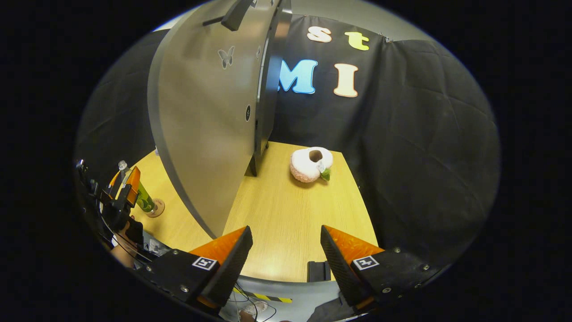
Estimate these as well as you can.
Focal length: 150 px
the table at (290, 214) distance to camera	39.4cm
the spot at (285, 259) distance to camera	27.0cm
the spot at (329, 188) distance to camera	51.2cm
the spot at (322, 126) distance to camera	86.4cm
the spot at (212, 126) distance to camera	16.4cm
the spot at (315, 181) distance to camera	54.5cm
